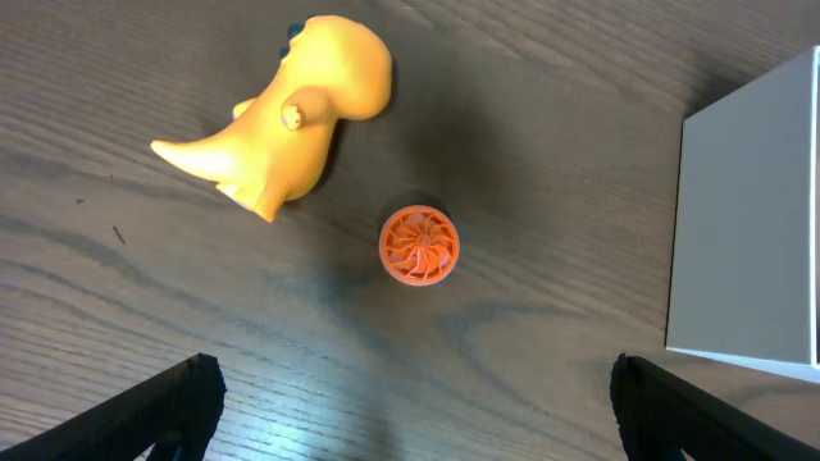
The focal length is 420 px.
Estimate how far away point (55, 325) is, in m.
0.250
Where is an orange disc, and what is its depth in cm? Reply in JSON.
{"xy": [419, 237], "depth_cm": 26.2}
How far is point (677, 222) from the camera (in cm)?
32.0
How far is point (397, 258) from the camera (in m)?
0.262
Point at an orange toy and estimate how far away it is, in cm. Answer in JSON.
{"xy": [263, 158], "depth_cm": 22.6}
